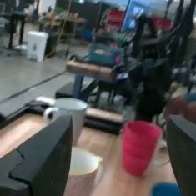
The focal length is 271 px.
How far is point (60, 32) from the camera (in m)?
5.75
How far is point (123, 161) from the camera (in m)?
0.63
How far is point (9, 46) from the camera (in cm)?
595.9
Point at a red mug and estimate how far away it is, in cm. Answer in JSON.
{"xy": [140, 147], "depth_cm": 58.5}
